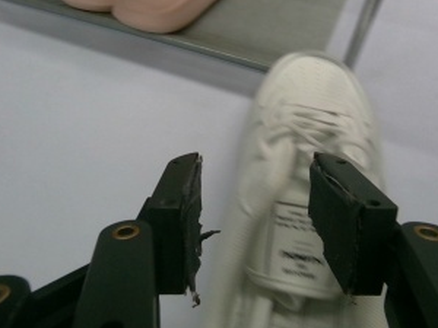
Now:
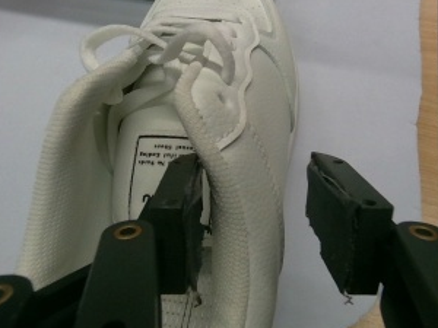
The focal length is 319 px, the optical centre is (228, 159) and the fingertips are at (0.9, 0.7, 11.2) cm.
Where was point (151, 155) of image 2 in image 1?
[286, 219]
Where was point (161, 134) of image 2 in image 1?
[293, 203]
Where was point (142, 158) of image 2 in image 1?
[278, 220]
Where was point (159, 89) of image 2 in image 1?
[295, 167]
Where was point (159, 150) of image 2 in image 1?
[293, 216]
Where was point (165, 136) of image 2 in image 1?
[296, 205]
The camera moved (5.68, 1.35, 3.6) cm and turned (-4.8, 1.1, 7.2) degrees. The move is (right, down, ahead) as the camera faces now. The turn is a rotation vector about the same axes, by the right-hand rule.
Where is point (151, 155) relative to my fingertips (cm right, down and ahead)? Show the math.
Match in image 1: (286, 219)
Lens distortion: small
Without the rotation = (286, 219) rotated by (4.8, -1.1, -7.2) degrees = (284, 184)
Disparity in x = 284 - 151 = 133 px
Pixels from centre = 284 - 228 = 56 px
Depth = (focal length × move right - pixels from centre × move ahead) / disparity = (319 × 5.68 - 56 × 3.6) / 133 = (1811.92 - 201.6) / 133 = 1610.32 / 133 = 12.1 cm
Right of the camera = (x - centre x) × depth / focal length = (151 - 228) × 12.1 / 319 = -2.9 cm
Down from the camera = (y - centre y) × depth / focal length = (155 - 159) × 12.1 / 319 = -0.2 cm
Offset = (right, down, depth) - fingertips = (-2.9, -0.2, 12.1) - (0.9, 0.7, 11.2) = (-3.8, -0.9, 0.9) cm
Between the fingers? maybe
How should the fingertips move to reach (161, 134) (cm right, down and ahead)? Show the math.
Match in image 1: (293, 203)
Lens distortion: small
Without the rotation = (293, 203) rotated by (4.8, -1.1, -7.2) degrees = (290, 168)
Disparity in x = 290 - 161 = 129 px
Pixels from centre = 290 - 228 = 62 px
Depth = (focal length × move right - pixels from centre × move ahead) / disparity = (319 × 5.68 - 62 × 3.6) / 129 = (1811.92 - 223.2) / 129 = 1588.72 / 129 = 12.3 cm
Right of the camera = (x - centre x) × depth / focal length = (161 - 228) × 12.3 / 319 = -2.6 cm
Down from the camera = (y - centre y) × depth / focal length = (134 - 159) × 12.3 / 319 = -1.0 cm
Offset = (right, down, depth) - fingertips = (-2.6, -1.0, 12.3) - (0.9, 0.7, 11.2) = (-3.5, -1.7, 1.1) cm
Between the fingers? no
